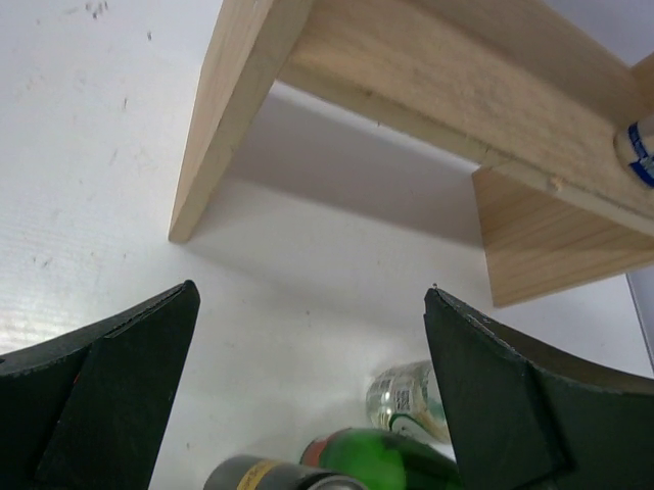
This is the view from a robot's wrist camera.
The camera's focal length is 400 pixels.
the can near (255, 475) distance from viewpoint: 223 millimetres
measured depth of the green bottle near (383, 459): 242 millimetres
the spot at pixel (18, 172) camera depth: 292 millimetres
Distance (the can near (255, 475), the spot at pixel (18, 172)): 271 millimetres
range offset the spot at pixel (395, 423) behind the spot at pixel (440, 306): 193 millimetres
distance camera to the spot at pixel (588, 270): 398 millimetres
the spot at pixel (342, 222) camera depth: 422 millimetres
